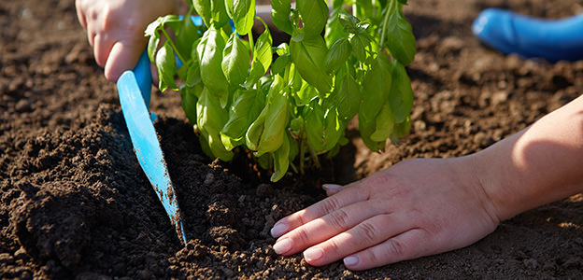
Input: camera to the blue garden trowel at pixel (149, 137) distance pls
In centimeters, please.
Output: 65.3
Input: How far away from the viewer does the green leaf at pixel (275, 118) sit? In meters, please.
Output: 0.607
